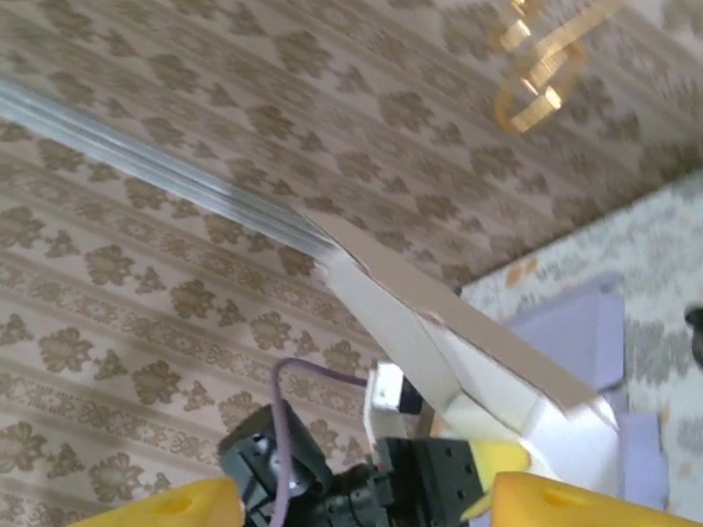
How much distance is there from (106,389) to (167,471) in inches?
5.82

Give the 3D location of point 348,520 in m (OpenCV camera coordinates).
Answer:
(-0.002, 0.188, 0.388)

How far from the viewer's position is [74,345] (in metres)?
0.785

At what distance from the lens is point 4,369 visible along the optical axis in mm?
741

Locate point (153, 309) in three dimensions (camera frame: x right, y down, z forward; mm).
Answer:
(-307, 72, 844)

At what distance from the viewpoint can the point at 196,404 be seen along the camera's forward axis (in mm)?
823

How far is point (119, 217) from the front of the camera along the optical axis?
2.847 ft

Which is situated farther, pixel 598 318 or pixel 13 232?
pixel 13 232

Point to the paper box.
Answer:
(467,333)

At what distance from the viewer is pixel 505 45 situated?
547 mm

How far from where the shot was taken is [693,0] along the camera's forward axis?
0.456 meters

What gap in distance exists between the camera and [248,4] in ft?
1.939

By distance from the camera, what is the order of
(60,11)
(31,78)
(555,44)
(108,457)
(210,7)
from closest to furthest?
(555,44)
(210,7)
(60,11)
(108,457)
(31,78)

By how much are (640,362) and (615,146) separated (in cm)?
24.3

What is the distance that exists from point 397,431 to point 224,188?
0.618 m

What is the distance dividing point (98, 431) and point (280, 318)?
321 millimetres

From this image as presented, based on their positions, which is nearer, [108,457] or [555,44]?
[555,44]

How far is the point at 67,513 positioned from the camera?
2.343 feet
